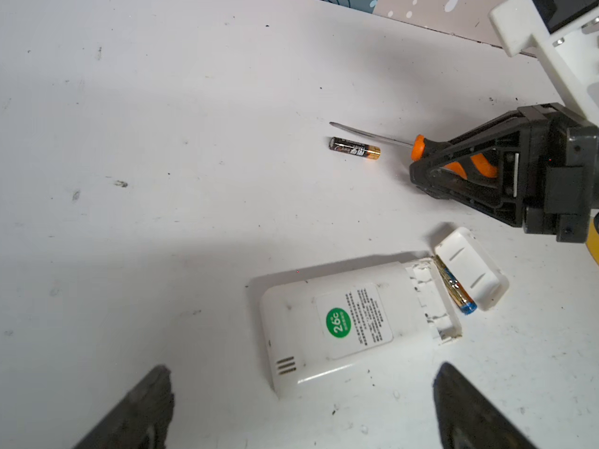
Which side of the battery at pixel column 345, row 146 is the midpoint between the battery at pixel column 345, row 146 and the screwdriver at pixel column 486, row 169, right or left?
Right
If the battery at pixel column 345, row 146 started tipping sideways toward the screwdriver at pixel column 486, row 169, which side of the battery at pixel column 345, row 146, right or left as the camera sees it, would need a brace?
Right
